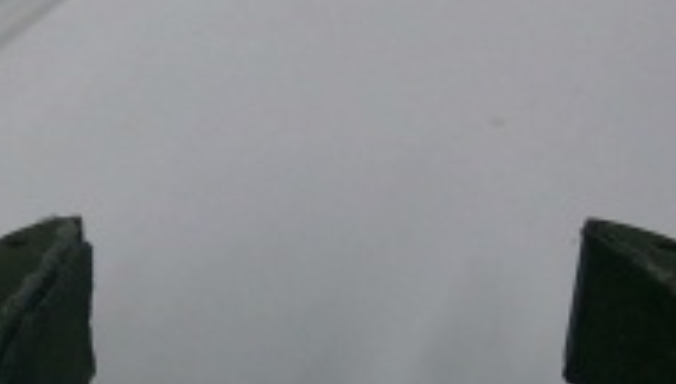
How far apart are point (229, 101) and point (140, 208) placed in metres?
0.038

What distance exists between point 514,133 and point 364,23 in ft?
0.171

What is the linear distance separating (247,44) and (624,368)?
0.449 feet

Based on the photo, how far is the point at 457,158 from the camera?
17.5 centimetres

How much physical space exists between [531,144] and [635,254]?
3.56 inches

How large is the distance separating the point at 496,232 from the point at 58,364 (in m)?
0.102

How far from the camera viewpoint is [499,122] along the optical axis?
0.182 metres

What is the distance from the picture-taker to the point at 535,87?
0.624 feet

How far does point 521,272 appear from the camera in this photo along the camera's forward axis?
15.5cm

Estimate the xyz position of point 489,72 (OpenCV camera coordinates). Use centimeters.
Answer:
(3.6, -2.9, 19.3)

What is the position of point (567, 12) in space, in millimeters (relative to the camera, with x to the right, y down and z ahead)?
(59, -47, 209)

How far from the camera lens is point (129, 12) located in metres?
0.209

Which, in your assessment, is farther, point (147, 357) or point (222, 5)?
point (222, 5)

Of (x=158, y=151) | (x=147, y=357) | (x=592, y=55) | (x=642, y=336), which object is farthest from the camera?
(x=592, y=55)

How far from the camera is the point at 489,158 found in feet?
0.574

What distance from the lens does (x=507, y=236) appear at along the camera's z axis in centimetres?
16.1

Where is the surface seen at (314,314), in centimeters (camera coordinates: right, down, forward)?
(-0.5, 2.4, 14.8)

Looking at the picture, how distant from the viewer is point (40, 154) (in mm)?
174

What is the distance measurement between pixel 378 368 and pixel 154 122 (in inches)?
3.20

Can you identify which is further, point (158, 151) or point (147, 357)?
point (158, 151)

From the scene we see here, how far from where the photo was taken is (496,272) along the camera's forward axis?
0.509 feet

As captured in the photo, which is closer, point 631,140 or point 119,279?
point 119,279

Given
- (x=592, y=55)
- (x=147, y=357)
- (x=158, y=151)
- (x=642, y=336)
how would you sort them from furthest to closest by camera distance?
(x=592, y=55), (x=158, y=151), (x=147, y=357), (x=642, y=336)
